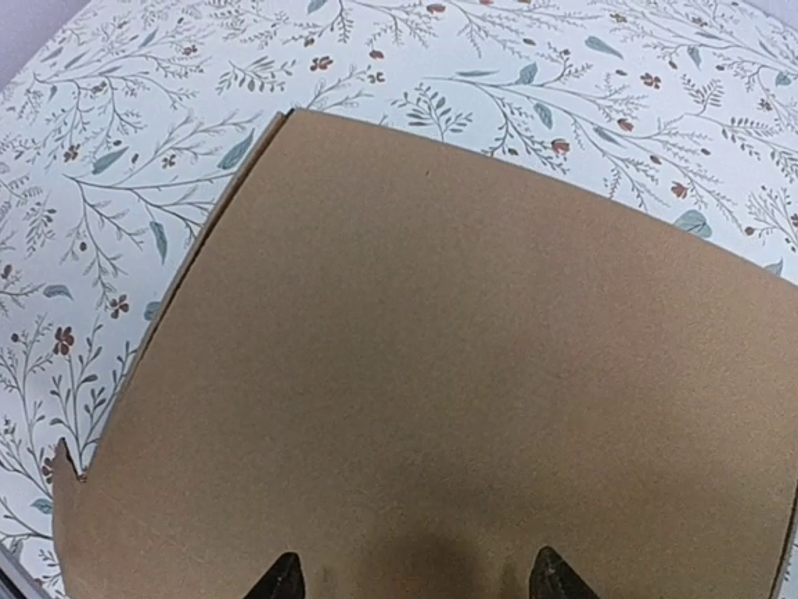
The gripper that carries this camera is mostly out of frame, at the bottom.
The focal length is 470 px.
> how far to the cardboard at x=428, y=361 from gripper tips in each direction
5 millimeters right, then 14 millimeters up, then 73 millimeters forward
